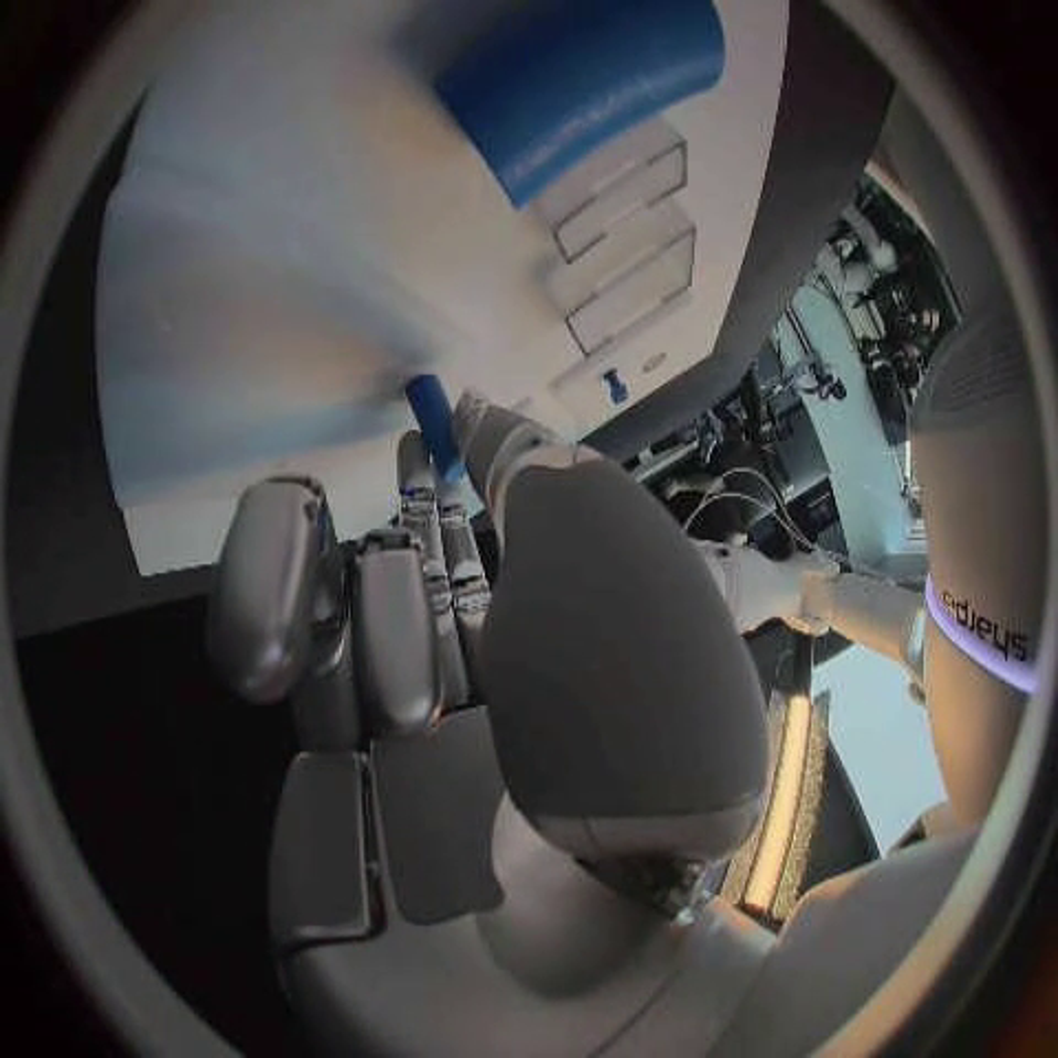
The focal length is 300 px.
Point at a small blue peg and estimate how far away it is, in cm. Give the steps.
Position in the image: (435, 422)
Opposite edges: (419, 375), (454, 481)
Apparent size = √((454 − 419)² + (481 − 375)²) = 112 px
Physical size ≈ 4.5 cm
Depth = focal length × physical size ÷ apparent size = 300 × 4.5 ÷ 112 = 12.1 cm
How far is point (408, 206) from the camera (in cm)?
6.5
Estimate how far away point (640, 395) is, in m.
0.304
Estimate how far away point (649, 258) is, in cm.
10.2
